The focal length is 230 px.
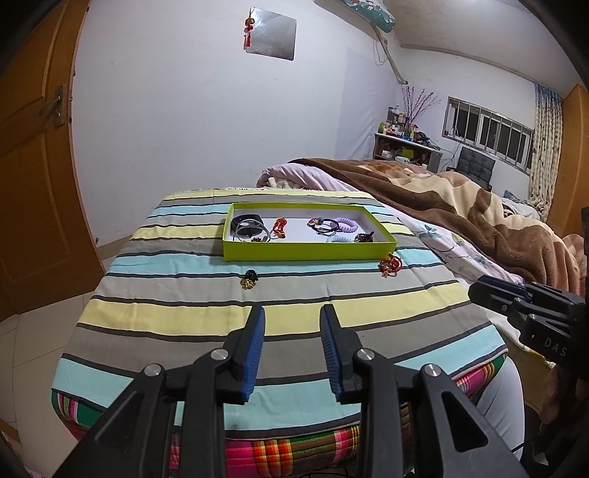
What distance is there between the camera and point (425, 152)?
6.581 ft

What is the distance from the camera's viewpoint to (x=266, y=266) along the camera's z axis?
1.065ft

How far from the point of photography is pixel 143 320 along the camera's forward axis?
215 millimetres

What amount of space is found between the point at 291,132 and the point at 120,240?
1426 millimetres

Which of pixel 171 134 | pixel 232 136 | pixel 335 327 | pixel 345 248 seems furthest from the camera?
pixel 232 136

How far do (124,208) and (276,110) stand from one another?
1209mm

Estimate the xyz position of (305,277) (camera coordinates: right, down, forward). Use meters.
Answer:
(0.020, 0.035, 0.313)

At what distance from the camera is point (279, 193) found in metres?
0.577

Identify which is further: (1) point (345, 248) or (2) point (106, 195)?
(2) point (106, 195)

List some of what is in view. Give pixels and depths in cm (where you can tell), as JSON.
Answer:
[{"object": "red knotted cord", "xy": [280, 226]}, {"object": "shallow lime-green cardboard tray", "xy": [309, 251], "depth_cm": 33.3}, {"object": "worktop", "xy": [184, 313], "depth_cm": 23.6}, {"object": "lilac coil hair tie", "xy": [347, 224]}, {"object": "black band", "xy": [247, 221]}, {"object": "small gold-and-black trinket", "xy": [249, 278], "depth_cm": 29.2}]

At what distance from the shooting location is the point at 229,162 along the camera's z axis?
1.392 m

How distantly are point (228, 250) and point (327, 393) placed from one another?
228 mm

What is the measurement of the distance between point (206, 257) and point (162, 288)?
87 mm

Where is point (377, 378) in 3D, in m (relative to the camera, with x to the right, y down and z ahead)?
(0.029, 0.043, 0.064)

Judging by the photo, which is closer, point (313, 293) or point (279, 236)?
point (313, 293)

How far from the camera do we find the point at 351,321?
25.0 cm

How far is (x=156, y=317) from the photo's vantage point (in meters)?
0.223

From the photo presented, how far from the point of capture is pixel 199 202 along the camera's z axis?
502 mm
